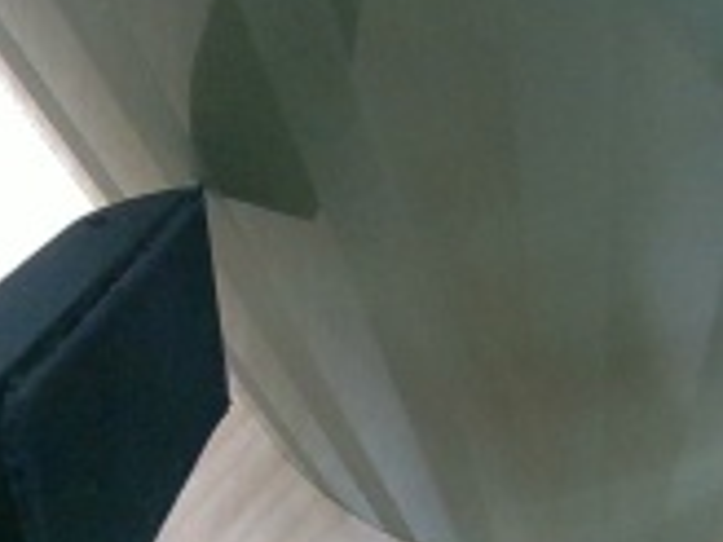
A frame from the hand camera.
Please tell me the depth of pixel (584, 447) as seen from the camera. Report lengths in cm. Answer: Around 13.2 centimeters
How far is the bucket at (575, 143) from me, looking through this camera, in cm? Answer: Around 8.8 centimeters
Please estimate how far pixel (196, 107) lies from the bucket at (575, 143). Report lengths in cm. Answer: Around 3.8 centimeters
